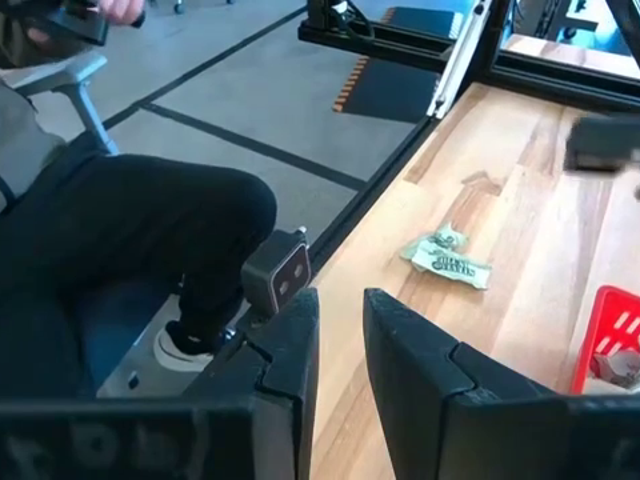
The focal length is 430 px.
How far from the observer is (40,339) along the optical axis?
54.5cm

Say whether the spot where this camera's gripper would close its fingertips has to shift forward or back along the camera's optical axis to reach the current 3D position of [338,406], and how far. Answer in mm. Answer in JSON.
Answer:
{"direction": "forward", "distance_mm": 172}

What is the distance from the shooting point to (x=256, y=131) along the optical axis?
1.970 m

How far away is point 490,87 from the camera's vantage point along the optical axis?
56.7cm

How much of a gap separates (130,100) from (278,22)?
121.8 cm

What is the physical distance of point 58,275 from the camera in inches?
23.42

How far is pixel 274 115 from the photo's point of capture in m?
2.058

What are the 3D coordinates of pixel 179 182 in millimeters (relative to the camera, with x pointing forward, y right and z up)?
(640, -209, 86)

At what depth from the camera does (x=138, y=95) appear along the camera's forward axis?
222.6 centimetres

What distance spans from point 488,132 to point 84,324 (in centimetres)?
62.0

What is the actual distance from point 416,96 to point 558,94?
1.685m

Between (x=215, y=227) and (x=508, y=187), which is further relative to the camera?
(x=215, y=227)

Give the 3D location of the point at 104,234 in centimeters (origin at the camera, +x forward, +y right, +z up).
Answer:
(60.8, -30.6, 0.9)

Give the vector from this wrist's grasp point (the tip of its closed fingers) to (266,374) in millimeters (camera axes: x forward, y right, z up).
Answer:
(-45, -16, -2)

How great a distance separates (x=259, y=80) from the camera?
229.6 centimetres

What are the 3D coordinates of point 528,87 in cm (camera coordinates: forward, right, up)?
(54.8, 26.1, 19.1)

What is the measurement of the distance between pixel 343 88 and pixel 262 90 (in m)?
0.417

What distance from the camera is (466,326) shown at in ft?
1.059

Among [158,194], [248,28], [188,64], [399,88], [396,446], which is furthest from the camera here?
[248,28]

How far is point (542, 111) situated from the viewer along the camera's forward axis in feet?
1.721

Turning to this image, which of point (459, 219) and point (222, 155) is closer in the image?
point (459, 219)

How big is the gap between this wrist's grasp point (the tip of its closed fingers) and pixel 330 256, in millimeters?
259

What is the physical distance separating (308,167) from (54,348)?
1.328 m

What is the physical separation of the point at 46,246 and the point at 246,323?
0.416m

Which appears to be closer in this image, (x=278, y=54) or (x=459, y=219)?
(x=459, y=219)

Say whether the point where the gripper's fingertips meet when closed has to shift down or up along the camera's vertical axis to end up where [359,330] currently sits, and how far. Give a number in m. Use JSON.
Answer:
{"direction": "down", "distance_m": 0.048}

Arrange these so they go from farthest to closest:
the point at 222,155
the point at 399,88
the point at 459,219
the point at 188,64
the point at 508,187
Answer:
1. the point at 188,64
2. the point at 399,88
3. the point at 222,155
4. the point at 508,187
5. the point at 459,219
